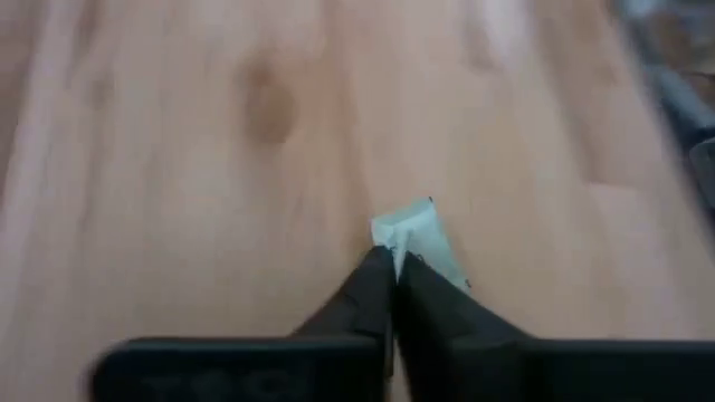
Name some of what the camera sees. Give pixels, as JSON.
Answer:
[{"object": "small packet", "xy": [416, 237]}]

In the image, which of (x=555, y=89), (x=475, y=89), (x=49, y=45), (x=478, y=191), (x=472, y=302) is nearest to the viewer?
(x=472, y=302)

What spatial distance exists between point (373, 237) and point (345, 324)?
6.8 centimetres

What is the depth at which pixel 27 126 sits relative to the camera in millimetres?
101

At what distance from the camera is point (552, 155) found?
19.0 centimetres

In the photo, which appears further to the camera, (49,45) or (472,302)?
(49,45)

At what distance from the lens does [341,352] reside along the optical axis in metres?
0.035

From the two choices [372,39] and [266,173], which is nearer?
[266,173]

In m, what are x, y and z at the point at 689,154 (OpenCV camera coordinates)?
(0.207, -0.031, 0.225)

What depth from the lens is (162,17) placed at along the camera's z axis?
5.06 inches

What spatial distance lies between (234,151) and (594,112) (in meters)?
0.217

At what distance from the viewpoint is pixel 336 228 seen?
127 mm

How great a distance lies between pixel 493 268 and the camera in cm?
14.9

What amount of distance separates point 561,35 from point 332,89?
18.5 cm

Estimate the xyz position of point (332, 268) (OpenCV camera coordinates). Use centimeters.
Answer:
(-0.9, 2.2, 12.1)

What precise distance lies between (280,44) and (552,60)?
0.568ft

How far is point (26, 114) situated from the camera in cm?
10.2

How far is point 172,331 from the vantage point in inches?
3.85
